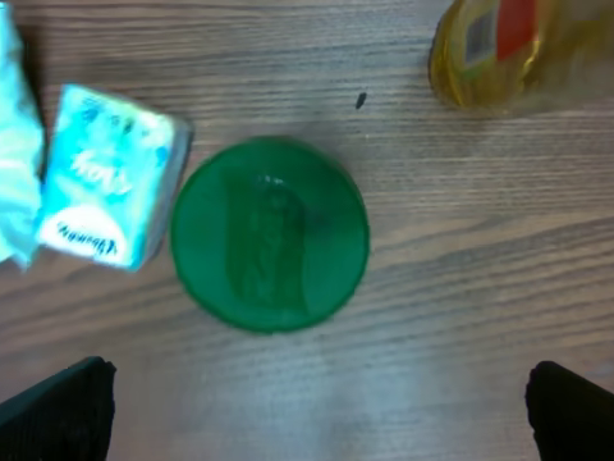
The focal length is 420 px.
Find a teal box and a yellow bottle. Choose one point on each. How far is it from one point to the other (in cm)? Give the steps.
Teal box: at (104, 176), depth ≈ 18.4 cm
Yellow bottle: at (486, 51), depth ≈ 13.9 cm
Difference in the image plane ≈ 15.7 cm
Depth difference = 18.4 - 13.9 = 4.5 cm
Total distance = √(difference in the image plane² + depth difference²) = √(15.7² + 4.5²) = 16.3 cm
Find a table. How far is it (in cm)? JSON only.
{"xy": [539, 282], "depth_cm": 22.8}
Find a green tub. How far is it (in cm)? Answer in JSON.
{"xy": [270, 236], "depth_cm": 13.2}
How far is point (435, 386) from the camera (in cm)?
24.0
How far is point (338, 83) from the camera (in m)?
0.204
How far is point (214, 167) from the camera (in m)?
0.128
